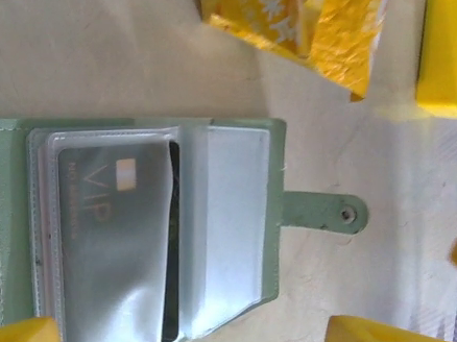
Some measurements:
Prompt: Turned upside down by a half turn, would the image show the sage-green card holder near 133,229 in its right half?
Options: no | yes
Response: yes

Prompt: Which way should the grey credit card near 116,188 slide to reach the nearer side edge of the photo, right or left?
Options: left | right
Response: left

